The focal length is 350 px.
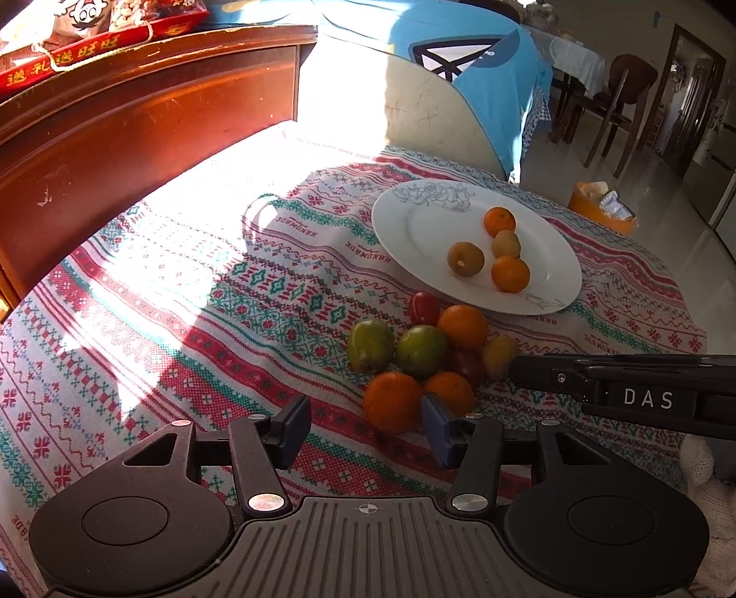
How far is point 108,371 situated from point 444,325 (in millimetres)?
216

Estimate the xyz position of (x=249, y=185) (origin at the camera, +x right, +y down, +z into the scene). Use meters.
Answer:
(-0.121, -0.117, 0.328)

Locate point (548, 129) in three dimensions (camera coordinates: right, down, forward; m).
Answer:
(1.008, -0.967, 1.598)

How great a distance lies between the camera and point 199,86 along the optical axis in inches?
11.21

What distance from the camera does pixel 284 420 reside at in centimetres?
10.2

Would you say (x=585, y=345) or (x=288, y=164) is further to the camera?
(x=288, y=164)

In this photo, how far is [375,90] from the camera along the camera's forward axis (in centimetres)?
41.2

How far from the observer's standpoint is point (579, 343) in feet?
0.752

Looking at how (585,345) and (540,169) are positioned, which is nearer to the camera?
(585,345)

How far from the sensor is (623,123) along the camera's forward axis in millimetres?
1497

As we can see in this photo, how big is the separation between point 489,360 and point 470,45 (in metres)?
0.366

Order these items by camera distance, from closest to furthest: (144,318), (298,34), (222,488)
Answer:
1. (222,488)
2. (144,318)
3. (298,34)

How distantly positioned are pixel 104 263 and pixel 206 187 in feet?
0.425

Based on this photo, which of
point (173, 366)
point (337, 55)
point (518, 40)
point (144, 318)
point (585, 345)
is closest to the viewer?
point (173, 366)

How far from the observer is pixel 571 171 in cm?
163.7

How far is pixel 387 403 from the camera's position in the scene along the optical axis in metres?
0.167

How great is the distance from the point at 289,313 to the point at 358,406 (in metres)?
0.076

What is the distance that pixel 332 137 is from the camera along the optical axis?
0.442 meters

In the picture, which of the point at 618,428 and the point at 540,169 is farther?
the point at 540,169

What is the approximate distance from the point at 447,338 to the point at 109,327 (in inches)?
8.98

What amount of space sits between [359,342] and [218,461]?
117 millimetres

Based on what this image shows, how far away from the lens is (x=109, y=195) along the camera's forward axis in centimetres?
24.8

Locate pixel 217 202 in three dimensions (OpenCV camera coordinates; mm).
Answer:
(-142, -92, 298)
